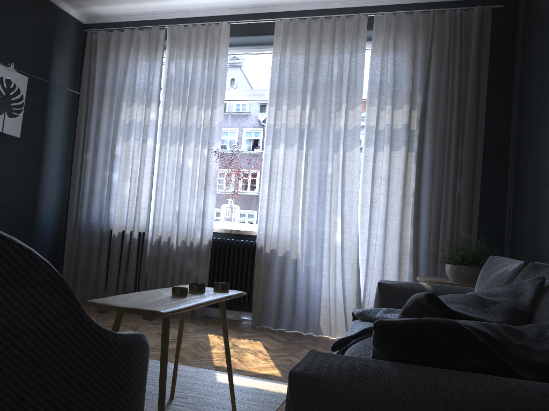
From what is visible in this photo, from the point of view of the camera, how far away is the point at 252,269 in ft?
14.2

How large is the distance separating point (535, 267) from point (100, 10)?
4846 mm

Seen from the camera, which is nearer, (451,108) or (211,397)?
(211,397)

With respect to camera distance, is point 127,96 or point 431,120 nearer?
point 431,120

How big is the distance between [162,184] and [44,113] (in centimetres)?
142

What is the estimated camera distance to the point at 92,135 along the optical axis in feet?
15.8

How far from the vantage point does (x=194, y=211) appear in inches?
175

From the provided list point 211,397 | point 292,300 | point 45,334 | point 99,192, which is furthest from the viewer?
point 99,192

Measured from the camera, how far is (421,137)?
12.7 feet

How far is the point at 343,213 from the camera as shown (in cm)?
398

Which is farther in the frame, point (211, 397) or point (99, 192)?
point (99, 192)

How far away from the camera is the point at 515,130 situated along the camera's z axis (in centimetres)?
375

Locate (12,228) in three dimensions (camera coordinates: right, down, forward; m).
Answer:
(-2.45, 0.14, 4.43)

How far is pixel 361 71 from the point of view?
411cm

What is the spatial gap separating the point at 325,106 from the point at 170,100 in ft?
5.03

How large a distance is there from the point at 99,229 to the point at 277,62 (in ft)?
7.84

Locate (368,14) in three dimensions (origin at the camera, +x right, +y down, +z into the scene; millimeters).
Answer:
(811, -1717, 4097)

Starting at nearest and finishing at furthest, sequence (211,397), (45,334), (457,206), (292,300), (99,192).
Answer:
(45,334)
(211,397)
(457,206)
(292,300)
(99,192)

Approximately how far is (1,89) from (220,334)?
2.82 meters

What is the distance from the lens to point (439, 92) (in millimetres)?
3893

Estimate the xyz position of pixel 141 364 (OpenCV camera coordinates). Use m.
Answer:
(-0.30, 0.34, 1.06)

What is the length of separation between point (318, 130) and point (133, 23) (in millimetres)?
2411

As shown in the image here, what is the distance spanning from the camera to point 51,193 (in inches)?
192
